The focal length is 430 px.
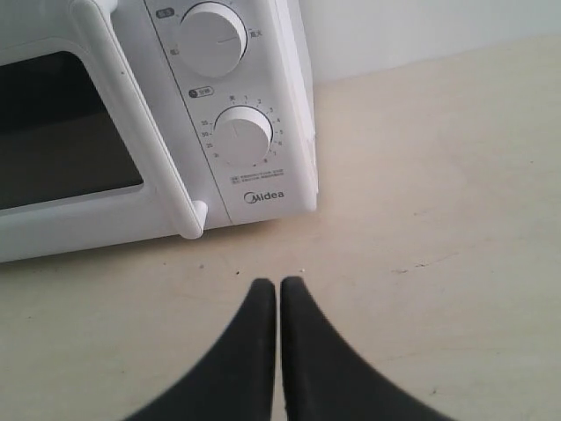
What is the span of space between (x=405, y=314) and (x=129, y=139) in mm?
237

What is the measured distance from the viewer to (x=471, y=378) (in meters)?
0.26

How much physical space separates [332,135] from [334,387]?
474 mm

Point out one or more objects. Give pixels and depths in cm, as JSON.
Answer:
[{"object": "knob panel", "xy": [240, 135], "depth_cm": 32.7}]

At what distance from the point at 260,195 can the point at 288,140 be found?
0.197ft

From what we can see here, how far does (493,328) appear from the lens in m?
0.28

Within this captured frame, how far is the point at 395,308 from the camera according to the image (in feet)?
1.03

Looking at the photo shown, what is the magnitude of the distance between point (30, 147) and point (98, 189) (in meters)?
0.06

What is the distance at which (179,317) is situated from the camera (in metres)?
0.35

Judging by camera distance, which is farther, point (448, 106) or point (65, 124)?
point (448, 106)

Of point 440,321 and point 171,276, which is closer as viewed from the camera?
point 440,321

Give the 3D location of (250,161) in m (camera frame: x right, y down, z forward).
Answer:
(-0.024, -0.039, 0.343)

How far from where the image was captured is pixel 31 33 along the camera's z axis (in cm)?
29.3

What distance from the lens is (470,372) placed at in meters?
0.27

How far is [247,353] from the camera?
81 mm

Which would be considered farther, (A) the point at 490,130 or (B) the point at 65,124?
(A) the point at 490,130

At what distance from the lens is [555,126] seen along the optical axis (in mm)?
434

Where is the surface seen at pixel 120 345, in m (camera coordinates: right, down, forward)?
(-0.126, 0.106, 0.347)
